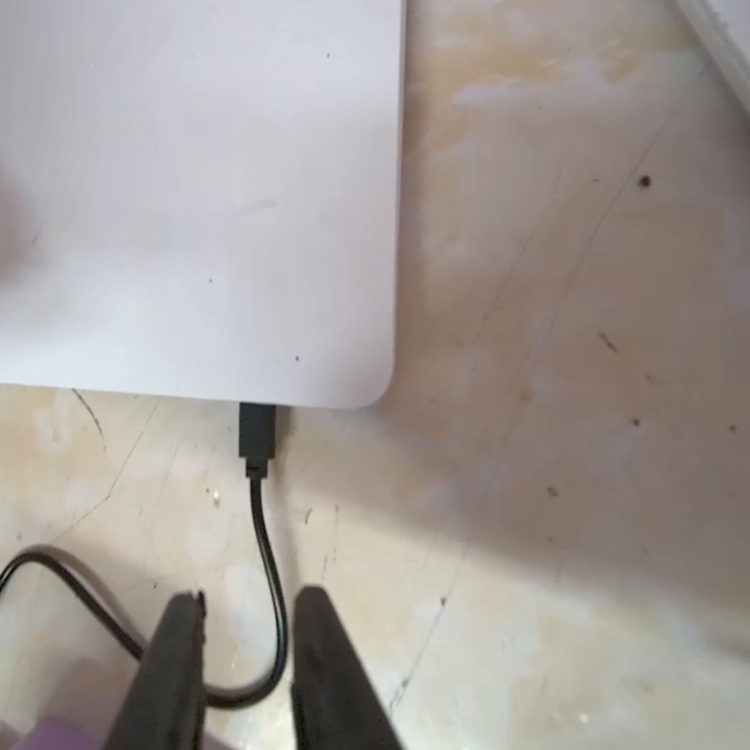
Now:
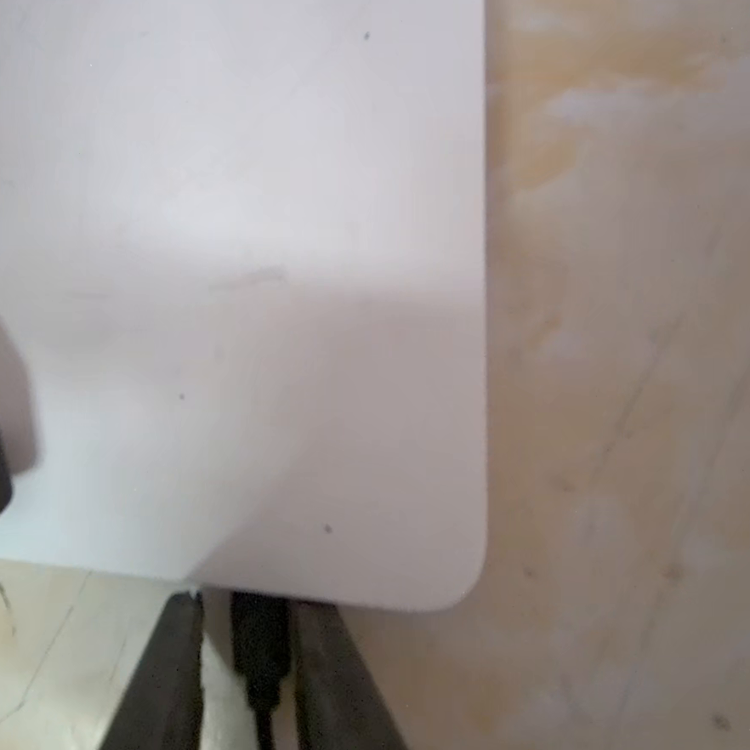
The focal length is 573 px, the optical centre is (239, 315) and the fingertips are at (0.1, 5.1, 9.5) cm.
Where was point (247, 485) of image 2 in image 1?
[245, 335]
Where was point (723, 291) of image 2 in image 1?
[562, 213]
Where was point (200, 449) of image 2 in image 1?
[216, 314]
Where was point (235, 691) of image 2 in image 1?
[239, 471]
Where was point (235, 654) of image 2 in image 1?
[239, 446]
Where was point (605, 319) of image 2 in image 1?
[486, 233]
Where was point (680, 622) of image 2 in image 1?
[529, 428]
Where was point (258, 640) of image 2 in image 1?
[254, 433]
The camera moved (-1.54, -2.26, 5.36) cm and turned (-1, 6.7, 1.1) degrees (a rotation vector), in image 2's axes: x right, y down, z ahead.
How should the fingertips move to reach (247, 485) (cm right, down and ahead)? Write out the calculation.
Same point in image 1: (245, 335)
Lens distortion: small
With the camera's turn undone = (245, 335) rotated by (1, -6.7, -1.1) degrees = (178, 326)
Disparity in y = 326 - 485 = -159 px
Pixels from centre = 326 - 315 = 11 px
Depth = (focal length * move down - pixels from centre * move ahead) / disparity = (573 * (-2.26) - 11 * 5.36) / (-159) = (-1294.98 - 58.96) / (-159) = -1353.94 / (-159) = 8.5 cm
Right of the camera ~ 0.1 cm
Down from the camera ~ 2.3 cm
From the fingertips = (right, down, depth) - fingertips = (0.1, 2.3, 8.5) - (0.1, 5.1, 9.5) = (0.0, -2.8, -1.0) cm
Is that point where the fingertips would close? no
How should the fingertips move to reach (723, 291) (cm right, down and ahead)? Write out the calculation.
Same point in image 1: (562, 213)
Lens distortion: small
With the camera's turn undone = (562, 213) rotated by (1, -6.7, -1.1) degrees = (478, 203)
Disparity in x = 478 - 723 = -245 px
Pixels from centre = 478 - 239 = 239 px
Depth = (focal length * move right - pixels from centre * move ahead) / disparity = (573 * (-1.54) - 239 * 5.36) / (-245) = (-882.42 - 1281.04) / (-245) = -2163.46 / (-245) = 8.8 cm
Right of the camera = (x - centre x) * depth / focal length = (723 - 239) * 8.8 / 573 = 7.4 cm
Down from the camera = (y - centre y) * depth / focal length = (291 - 315) * 8.8 / 573 = -0.4 cm
From the fingertips = (right, down, depth) - fingertips = (7.4, -0.4, 8.8) - (0.1, 5.1, 9.5) = (7.3, -5.5, -0.7) cm
Is that point where the fingertips would close? no
